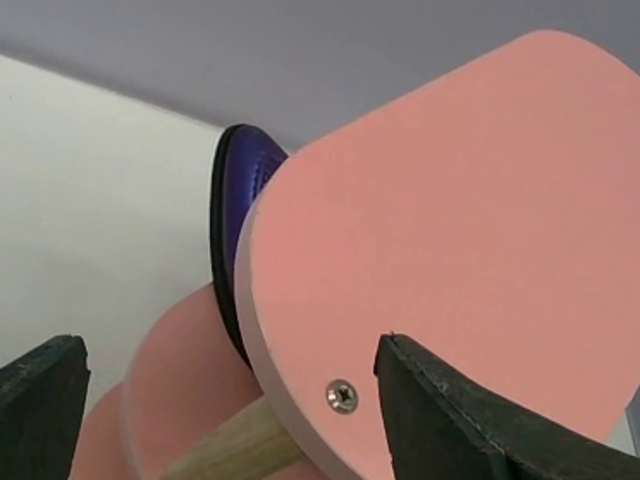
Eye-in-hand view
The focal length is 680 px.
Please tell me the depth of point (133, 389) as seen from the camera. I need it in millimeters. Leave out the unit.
369
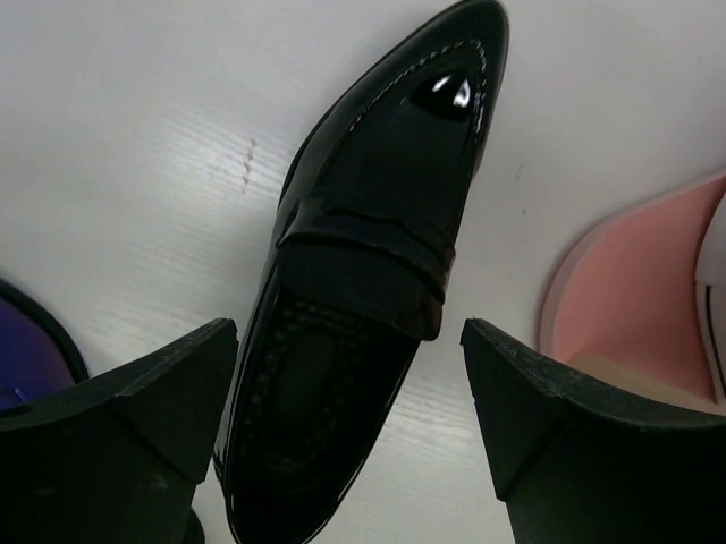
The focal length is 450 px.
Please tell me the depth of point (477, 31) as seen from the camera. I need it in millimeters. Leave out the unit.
227
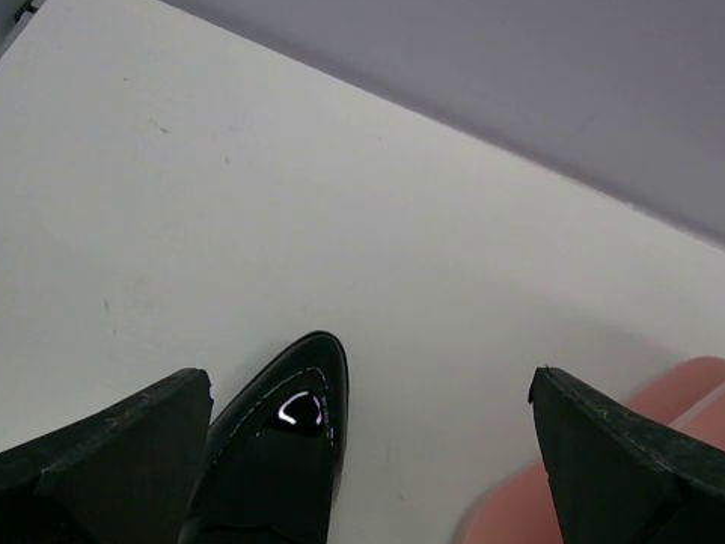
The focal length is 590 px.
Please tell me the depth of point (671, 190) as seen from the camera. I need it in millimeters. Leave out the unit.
601
